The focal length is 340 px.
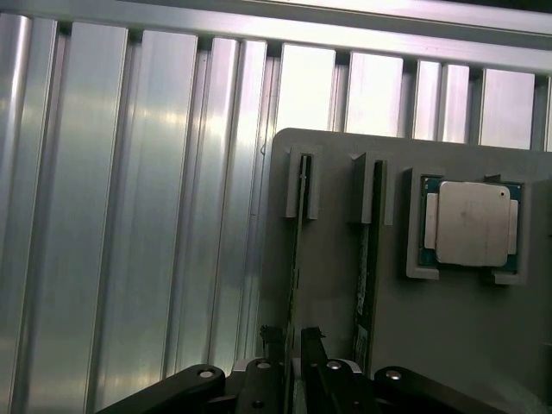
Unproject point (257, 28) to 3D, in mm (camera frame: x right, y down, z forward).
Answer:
(-10, -105, 194)

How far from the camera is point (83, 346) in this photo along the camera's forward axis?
0.603 ft

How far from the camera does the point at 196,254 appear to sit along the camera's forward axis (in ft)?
0.619

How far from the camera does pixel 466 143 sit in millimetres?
197

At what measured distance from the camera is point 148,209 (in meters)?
0.188

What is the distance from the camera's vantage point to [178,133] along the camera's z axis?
7.51 inches

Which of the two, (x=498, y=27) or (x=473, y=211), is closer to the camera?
(x=473, y=211)

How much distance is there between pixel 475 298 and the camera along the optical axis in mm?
184

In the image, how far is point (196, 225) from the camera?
0.189 m

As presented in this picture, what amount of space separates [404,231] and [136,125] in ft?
0.519

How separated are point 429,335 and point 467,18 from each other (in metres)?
0.185

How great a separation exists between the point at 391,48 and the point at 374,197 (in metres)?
0.096

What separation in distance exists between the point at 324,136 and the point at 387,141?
0.035 m

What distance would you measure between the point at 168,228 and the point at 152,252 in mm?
16

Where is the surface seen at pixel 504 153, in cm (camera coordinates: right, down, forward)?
(13.0, -3.2, 18.9)

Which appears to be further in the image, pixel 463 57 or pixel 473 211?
pixel 463 57

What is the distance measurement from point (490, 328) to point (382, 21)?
185 millimetres

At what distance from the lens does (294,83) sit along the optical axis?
0.194 metres

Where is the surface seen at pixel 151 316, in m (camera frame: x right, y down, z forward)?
(-0.068, 0.058, 0.186)

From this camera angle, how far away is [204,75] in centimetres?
19.4
